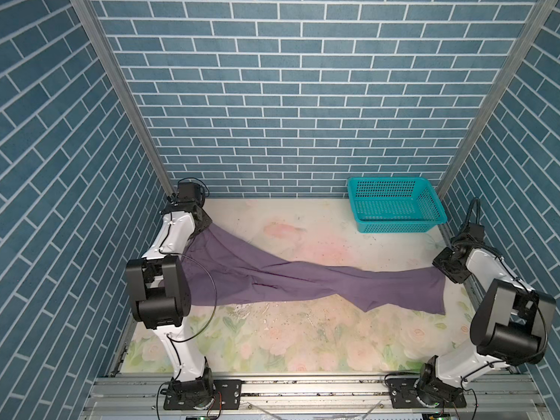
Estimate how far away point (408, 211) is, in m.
1.194
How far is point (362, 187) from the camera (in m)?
1.193
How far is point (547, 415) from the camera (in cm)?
73.2
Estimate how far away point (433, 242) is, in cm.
109.6
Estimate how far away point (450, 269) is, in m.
0.816
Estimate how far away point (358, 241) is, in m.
1.094
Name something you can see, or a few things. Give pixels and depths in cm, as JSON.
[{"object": "aluminium base rail", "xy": [510, 413], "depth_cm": 77.3}, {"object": "teal plastic basket", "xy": [376, 205], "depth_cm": 121.6}]
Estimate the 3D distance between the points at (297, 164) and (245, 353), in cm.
72.2
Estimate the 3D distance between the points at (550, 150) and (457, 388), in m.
0.647
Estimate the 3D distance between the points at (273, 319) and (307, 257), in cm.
27.2
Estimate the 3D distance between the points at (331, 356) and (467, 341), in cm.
39.3
